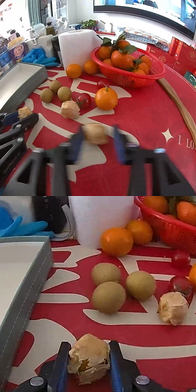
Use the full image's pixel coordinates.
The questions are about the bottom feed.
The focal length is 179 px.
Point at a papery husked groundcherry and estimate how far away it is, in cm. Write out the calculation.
Position in the image: (89, 361)
Edge pixels: (69, 360), (108, 357)
Apparent size = √((108 - 69)² + (360 - 357)²) = 39 px
Actual size ≈ 2.3 cm
Depth = focal length × actual size / apparent size = 179 × 2.3 / 39 = 10.6 cm
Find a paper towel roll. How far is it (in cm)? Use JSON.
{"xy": [100, 200], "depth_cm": 16.6}
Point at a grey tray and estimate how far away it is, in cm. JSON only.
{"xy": [23, 290], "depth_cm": 12.8}
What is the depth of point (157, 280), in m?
0.17
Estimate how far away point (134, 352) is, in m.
0.13
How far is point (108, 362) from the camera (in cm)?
10.2
